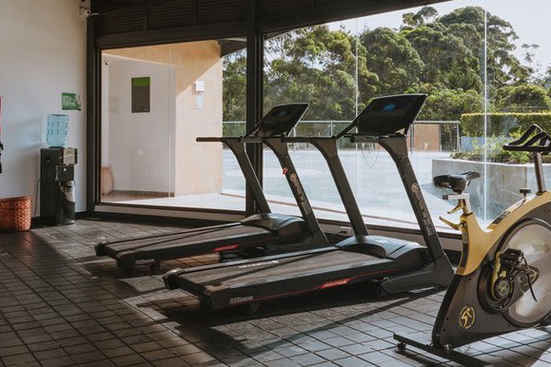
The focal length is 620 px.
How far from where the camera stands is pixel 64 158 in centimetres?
821

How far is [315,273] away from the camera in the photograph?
173 inches

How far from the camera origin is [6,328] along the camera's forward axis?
3.91 metres

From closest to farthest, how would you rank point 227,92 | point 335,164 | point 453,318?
point 453,318 → point 335,164 → point 227,92

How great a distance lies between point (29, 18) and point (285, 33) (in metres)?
3.57

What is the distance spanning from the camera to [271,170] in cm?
758

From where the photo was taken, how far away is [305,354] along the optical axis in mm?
3473

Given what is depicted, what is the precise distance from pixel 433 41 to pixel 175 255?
3206 millimetres

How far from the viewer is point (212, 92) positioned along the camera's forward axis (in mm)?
8160

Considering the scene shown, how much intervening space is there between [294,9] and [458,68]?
209 centimetres

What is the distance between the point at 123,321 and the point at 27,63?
17.7 feet

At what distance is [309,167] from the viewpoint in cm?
724

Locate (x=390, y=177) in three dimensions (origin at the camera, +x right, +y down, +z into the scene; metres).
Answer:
(1.20, -0.06, 6.46)

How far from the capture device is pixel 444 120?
6051 millimetres

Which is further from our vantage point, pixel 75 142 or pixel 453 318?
pixel 75 142

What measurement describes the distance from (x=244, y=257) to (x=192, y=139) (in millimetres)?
2903

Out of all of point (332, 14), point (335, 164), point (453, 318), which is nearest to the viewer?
point (453, 318)

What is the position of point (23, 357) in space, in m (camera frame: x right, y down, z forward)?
(-1.37, 0.95, 3.39)

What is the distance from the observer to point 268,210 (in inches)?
253

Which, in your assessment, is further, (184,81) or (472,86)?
(184,81)

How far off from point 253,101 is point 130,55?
2.38 metres

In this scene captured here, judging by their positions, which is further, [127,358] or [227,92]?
[227,92]

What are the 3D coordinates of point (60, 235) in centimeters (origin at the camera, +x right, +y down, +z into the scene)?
(-259, 62, 749)
